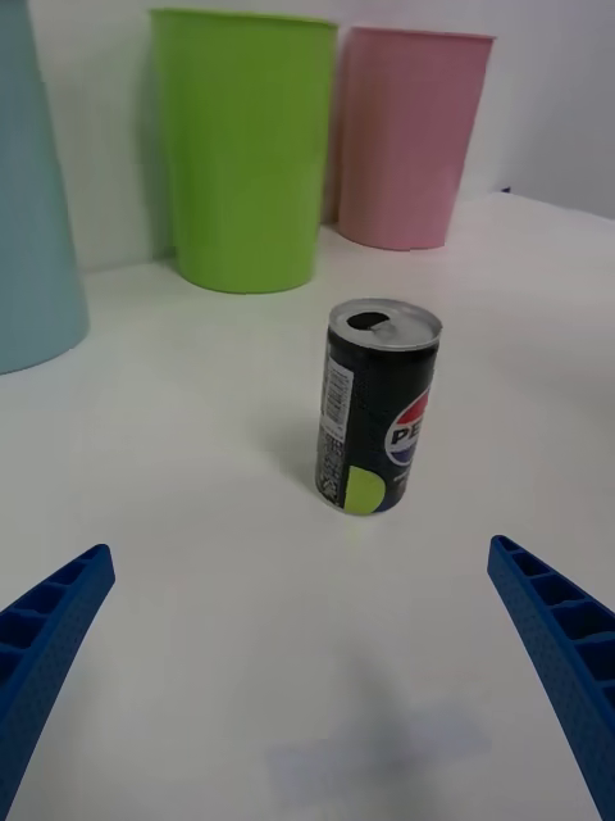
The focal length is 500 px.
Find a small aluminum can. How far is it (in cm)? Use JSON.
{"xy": [377, 406], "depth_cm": 22.9}
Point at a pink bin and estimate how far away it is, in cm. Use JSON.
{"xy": [408, 139], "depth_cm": 55.9}
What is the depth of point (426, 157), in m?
0.570
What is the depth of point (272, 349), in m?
0.416
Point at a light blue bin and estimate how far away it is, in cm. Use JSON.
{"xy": [32, 217], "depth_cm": 33.2}
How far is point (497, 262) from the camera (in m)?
0.615
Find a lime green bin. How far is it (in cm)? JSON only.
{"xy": [241, 149], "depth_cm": 42.1}
